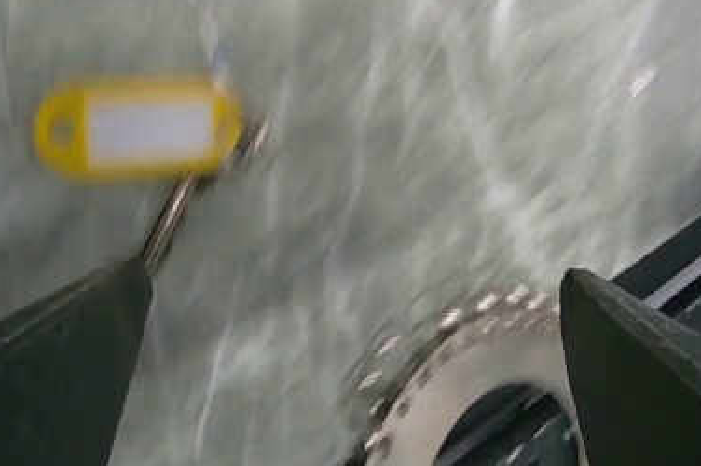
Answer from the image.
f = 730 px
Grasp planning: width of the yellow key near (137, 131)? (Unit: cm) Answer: My estimate is 2.5 centimeters.
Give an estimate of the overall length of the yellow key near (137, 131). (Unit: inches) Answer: Somewhere around 2.0 inches.
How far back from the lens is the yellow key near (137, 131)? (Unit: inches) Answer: The yellow key near (137, 131) sits about 6.9 inches away.
